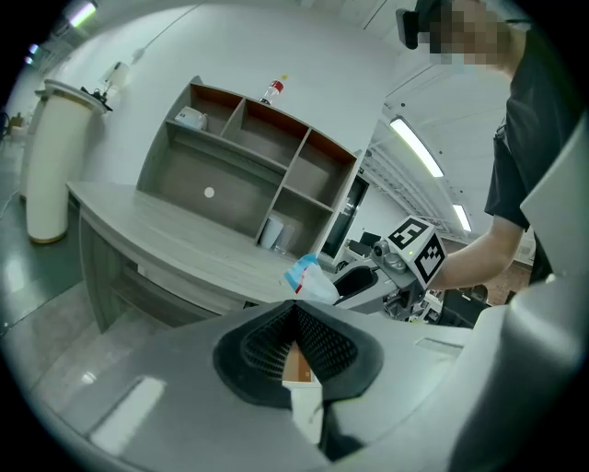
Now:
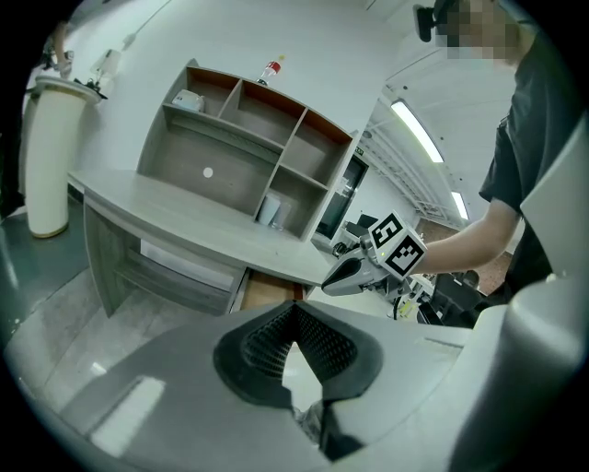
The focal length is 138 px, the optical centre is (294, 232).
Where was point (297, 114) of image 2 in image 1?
[301, 135]
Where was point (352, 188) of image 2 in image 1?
[353, 206]
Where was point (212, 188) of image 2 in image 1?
[213, 208]
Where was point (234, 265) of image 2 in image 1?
[233, 297]
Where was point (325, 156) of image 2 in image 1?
[329, 176]
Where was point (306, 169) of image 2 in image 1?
[309, 190]
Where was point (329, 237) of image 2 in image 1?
[332, 256]
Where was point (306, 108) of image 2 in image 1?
[309, 128]
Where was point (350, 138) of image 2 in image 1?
[353, 158]
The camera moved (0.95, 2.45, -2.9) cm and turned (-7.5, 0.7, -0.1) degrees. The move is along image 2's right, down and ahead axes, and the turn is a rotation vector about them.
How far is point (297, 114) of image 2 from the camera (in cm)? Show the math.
Same point in image 1: (301, 135)
Lens distortion: too large to triangulate
Estimated depth ≈ 55.2 cm
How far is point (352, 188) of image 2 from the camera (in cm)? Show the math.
Same point in image 1: (353, 206)
Lens distortion: small
Corrected for the turn = (353, 206) rotated by (7.5, -0.7, 0.1) degrees = (353, 187)
Parallax in x = 353 - 352 = 1 px, too small to triangulate
Estimated depth ≈ 370.0 cm
